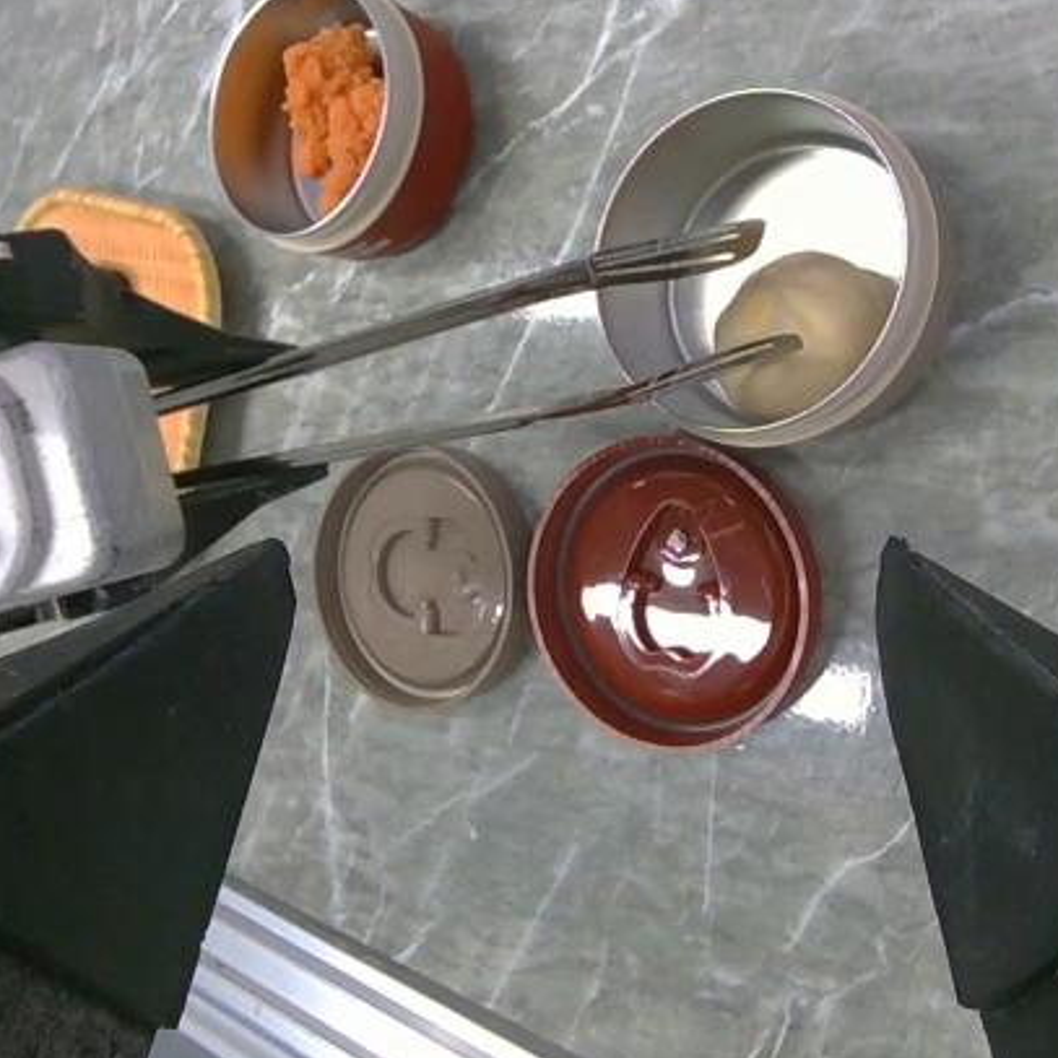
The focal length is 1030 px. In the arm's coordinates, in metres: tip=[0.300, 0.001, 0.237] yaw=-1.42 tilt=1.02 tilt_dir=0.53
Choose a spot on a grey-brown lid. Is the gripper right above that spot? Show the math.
Grey-brown lid: at (425, 536)
Going straight down, the gripper lands at: (961, 516)
Error right in the picture ≈ -0.228 m
Error up in the picture ≈ -0.012 m
Picture right, in the arm's axes = (cos(yaw), sin(yaw)) = (cos(-1.42), sin(-1.42)) = (0.150, -0.989)
Picture up, in the arm's axes = (-sin(yaw), cos(yaw)) = (0.989, 0.150)
Move = error right × picture right + error up × picture up = -0.228 × (0.150, -0.989) + (-0.012) × (0.989, 0.150) = (-0.046, 0.224) m
Goal = tip + move = (0.300, 0.001) + (-0.046, 0.224) = (0.254, 0.225) m
Distance to move = √((-0.046)² + 0.224²) = 0.229 m
Lined up (within 0.02 m)? 0.229 ≥ 0.02, so no
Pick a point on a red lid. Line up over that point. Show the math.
Red lid: at (674, 575)
Going straight down, the gripper lands at: (961, 516)
Error right in the picture ≈ -0.105 m
Error up in the picture ≈ -0.024 m
Picture right, in the arm's axes = (cos(yaw), sin(yaw)) = (cos(-1.42), sin(-1.42)) = (0.150, -0.989)
Picture up, in the arm's axes = (-sin(yaw), cos(yaw)) = (0.989, 0.150)
Move = error right × picture right + error up × picture up = -0.105 × (0.150, -0.989) + (-0.024) × (0.989, 0.150) = (-0.039, 0.100) m
Goal = tip + move = (0.300, 0.001) + (-0.039, 0.100) = (0.261, 0.101) m
Distance to move = √((-0.039)² + 0.100²) = 0.107 m
Lined up before the move (within 0.02 m)? 0.107 ≥ 0.02, so no
